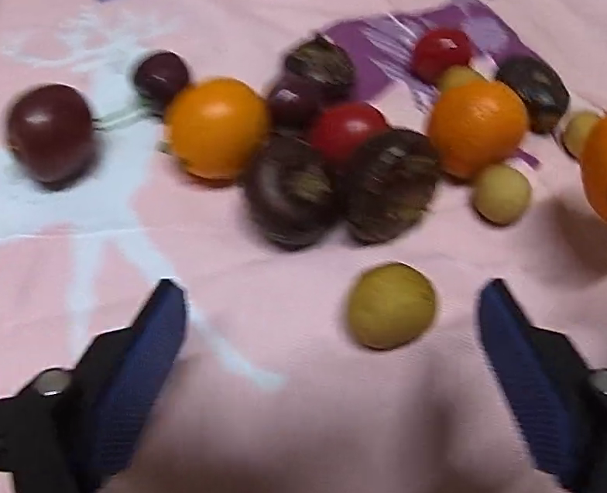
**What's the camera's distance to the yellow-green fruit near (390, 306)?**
13.8 cm

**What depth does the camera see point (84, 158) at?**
17.1 cm

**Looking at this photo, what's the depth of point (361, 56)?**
23.1 cm

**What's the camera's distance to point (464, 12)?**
26.4 cm

